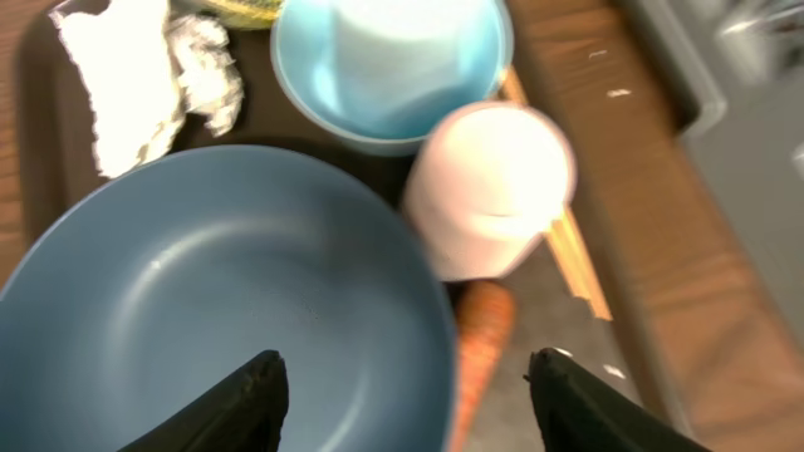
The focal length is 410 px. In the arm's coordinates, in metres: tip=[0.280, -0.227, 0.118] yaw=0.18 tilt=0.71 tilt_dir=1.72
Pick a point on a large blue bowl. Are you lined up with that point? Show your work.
Large blue bowl: pixel (233, 255)
Spot straight below the gripper: (394, 349)
Error right in the image ~ -0.090 m
Error up in the image ~ 0.049 m
Image right, in the arm's axes = (cos(yaw), sin(yaw)) = (cos(0.18), sin(0.18)) = (0.984, 0.179)
Image up, in the arm's axes = (-sin(yaw), cos(yaw)) = (-0.179, 0.984)
Move = error right * image right + error up * image up = -0.090 * (0.984, 0.179) + 0.049 * (-0.179, 0.984) = (-0.097, 0.032) m
Target = tip + move = (0.280, -0.227) + (-0.097, 0.032) = (0.183, -0.195) m
Distance to move = sqrt((-0.097)**2 + 0.032**2) = 0.102 m
Lined up (within 0.02 m)? 0.102 >= 0.02, so no
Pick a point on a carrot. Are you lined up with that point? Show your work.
Carrot: pixel (484, 313)
Spot straight below the gripper: (394, 349)
Error right in the image ~ 0.042 m
Error up in the image ~ 0.019 m
Image right, in the arm's axes = (cos(yaw), sin(yaw)) = (cos(0.18), sin(0.18)) = (0.984, 0.179)
Image up, in the arm's axes = (-sin(yaw), cos(yaw)) = (-0.179, 0.984)
Move = error right * image right + error up * image up = 0.042 * (0.984, 0.179) + 0.019 * (-0.179, 0.984) = (0.038, 0.026) m
Target = tip + move = (0.280, -0.227) + (0.038, 0.026) = (0.318, -0.201) m
Distance to move = sqrt(0.038**2 + 0.026**2) = 0.046 m
Lined up (within 0.02 m)? 0.046 >= 0.02, so no
